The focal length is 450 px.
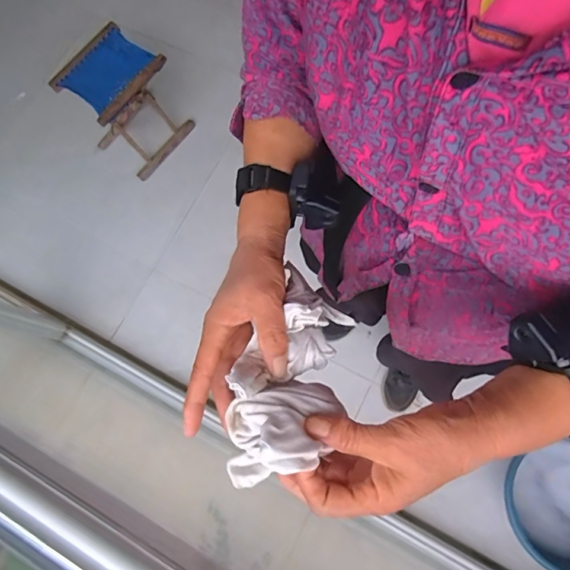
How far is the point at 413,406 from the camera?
138.4 cm

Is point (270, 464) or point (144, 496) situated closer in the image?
point (270, 464)

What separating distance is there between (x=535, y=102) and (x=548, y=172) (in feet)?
0.18

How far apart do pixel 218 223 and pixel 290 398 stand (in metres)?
1.37

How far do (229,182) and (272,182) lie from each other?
1.32 meters

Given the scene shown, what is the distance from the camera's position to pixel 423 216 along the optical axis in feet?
1.15

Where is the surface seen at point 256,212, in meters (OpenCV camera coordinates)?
(-0.024, -0.062, 0.386)

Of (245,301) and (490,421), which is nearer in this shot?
(490,421)

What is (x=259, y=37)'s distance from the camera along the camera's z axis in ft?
1.26

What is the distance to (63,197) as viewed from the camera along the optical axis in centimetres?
164.2

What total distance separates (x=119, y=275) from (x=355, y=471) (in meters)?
1.44

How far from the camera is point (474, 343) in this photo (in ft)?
1.59

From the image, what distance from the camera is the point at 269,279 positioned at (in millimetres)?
349

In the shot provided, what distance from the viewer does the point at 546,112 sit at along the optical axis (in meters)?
0.23

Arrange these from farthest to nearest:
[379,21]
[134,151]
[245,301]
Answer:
[134,151], [245,301], [379,21]

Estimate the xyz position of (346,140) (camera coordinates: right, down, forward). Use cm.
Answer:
(4.7, -11.1, 34.6)

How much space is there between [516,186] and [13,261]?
1.71m

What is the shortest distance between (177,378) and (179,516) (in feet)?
1.43

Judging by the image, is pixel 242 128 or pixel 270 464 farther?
pixel 242 128

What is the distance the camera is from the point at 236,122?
0.43 metres

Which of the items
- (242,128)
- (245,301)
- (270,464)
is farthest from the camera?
(242,128)

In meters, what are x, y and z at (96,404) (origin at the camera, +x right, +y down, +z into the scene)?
(-0.631, 0.400, 1.482)

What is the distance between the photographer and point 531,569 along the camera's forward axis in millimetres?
1298
